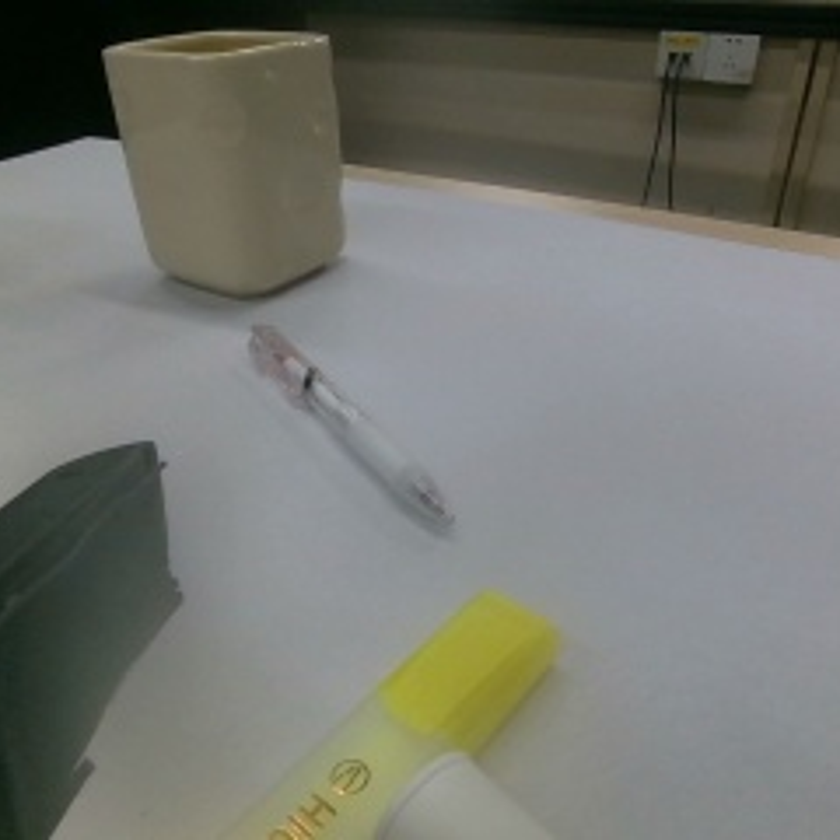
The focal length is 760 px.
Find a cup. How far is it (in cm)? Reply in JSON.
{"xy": [222, 96], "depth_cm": 31.2}
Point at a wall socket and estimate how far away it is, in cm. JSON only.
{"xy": [708, 50], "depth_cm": 134.1}
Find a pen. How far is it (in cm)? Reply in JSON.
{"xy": [309, 393], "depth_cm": 27.8}
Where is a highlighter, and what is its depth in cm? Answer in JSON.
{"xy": [390, 782], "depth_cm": 14.0}
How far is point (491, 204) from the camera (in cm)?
47.9
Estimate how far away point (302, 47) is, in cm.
33.1
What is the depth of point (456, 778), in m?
0.132
